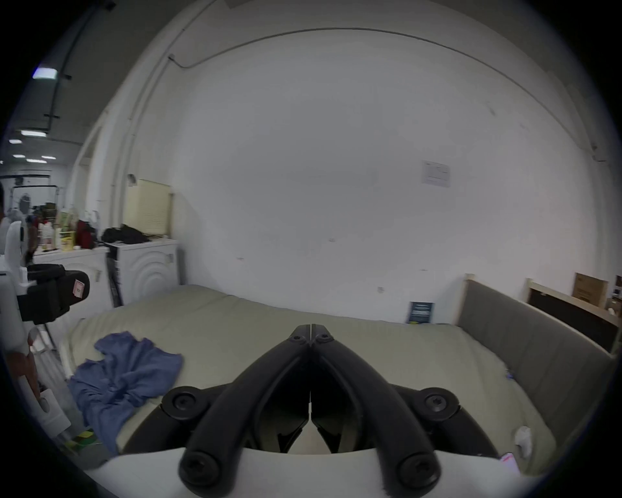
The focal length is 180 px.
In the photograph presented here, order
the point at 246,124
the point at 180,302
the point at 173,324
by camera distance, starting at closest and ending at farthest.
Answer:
1. the point at 173,324
2. the point at 180,302
3. the point at 246,124

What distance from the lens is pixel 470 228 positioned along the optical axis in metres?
0.921

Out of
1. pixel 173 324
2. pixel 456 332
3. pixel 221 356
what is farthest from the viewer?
pixel 456 332

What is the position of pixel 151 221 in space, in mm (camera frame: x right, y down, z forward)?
(-1336, -231, 1148)

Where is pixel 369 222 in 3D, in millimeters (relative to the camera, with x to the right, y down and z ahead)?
(354, -164, 1076)

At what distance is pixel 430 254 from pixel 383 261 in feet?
1.061

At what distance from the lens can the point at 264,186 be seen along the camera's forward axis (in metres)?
1.192

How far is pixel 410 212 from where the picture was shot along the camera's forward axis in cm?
101.9

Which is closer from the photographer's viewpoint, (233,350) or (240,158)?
(233,350)

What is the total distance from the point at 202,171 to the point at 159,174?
75.0 cm

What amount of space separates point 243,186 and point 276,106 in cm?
68.7

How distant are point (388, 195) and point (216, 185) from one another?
4.130 ft

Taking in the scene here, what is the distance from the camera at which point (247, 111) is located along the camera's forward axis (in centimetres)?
117.4

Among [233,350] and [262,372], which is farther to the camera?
[233,350]

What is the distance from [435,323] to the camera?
1.016 meters

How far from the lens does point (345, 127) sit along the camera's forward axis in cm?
105.0

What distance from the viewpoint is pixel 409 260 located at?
1.042 m

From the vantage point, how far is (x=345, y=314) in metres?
1.145

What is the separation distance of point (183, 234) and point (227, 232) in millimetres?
524

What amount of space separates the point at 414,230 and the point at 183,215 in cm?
182.6

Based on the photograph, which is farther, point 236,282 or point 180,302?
point 236,282

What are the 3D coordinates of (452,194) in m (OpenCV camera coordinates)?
(0.924, -0.362, 0.942)

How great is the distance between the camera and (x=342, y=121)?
1.048 meters
